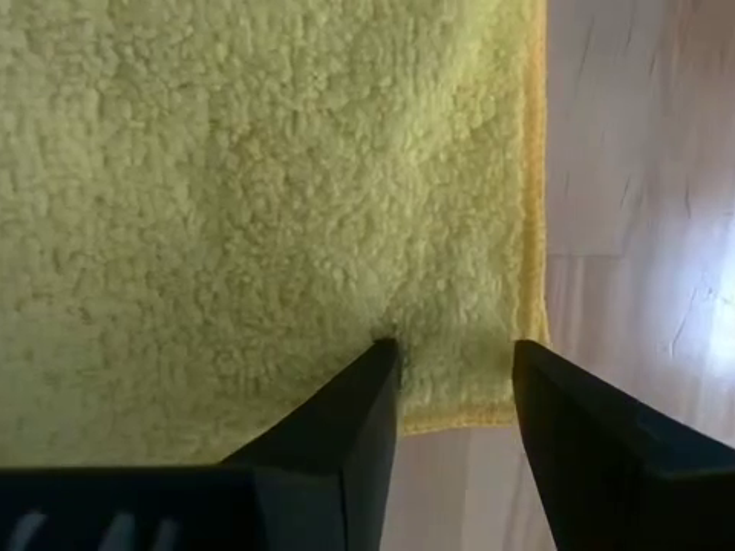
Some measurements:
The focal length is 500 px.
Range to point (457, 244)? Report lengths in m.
About 0.109 m
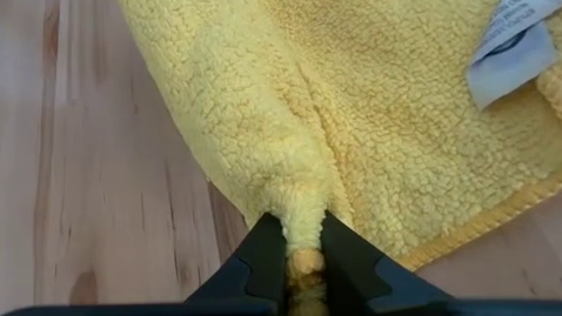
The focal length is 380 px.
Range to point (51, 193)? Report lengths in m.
About 0.142 m
